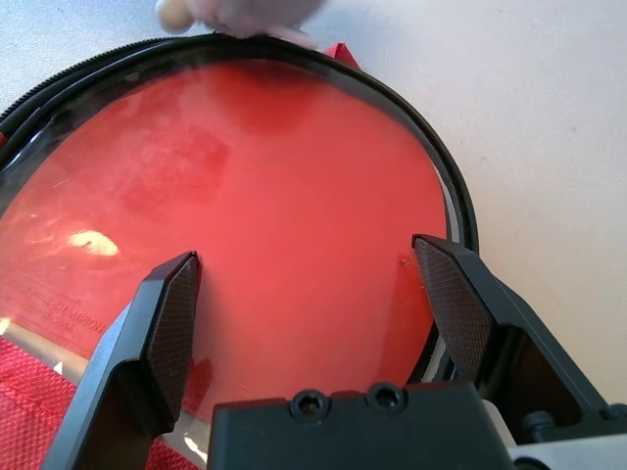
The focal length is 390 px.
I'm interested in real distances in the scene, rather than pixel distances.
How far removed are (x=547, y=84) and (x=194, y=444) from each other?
20.6 centimetres

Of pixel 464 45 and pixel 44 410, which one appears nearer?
pixel 44 410

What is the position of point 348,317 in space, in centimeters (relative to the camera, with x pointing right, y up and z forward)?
(1.3, -2.6, 12.1)

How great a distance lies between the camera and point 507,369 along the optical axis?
83mm

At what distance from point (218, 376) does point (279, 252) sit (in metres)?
0.042

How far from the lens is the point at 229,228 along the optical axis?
0.128 m

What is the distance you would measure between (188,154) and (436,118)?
0.105 meters

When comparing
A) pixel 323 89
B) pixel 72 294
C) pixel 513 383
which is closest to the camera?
pixel 513 383

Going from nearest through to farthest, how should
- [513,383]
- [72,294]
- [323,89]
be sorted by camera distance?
[513,383], [72,294], [323,89]

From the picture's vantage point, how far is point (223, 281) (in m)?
0.121

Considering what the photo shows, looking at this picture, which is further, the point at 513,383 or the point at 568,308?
the point at 568,308

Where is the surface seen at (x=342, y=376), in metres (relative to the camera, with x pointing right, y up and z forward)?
(0.010, -0.042, 0.114)

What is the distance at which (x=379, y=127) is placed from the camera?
0.155m

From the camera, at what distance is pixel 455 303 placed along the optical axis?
9.7cm

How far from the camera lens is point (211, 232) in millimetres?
127

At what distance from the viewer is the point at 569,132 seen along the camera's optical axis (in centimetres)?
17.1

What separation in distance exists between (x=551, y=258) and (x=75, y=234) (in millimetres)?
173

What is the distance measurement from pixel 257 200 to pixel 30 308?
0.249ft

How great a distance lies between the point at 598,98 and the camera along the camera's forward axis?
179 millimetres

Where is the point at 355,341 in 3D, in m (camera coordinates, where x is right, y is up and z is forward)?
(0.015, -0.033, 0.119)

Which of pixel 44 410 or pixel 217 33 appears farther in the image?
pixel 217 33

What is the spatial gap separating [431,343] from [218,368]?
6.6cm

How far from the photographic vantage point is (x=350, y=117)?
15.5cm
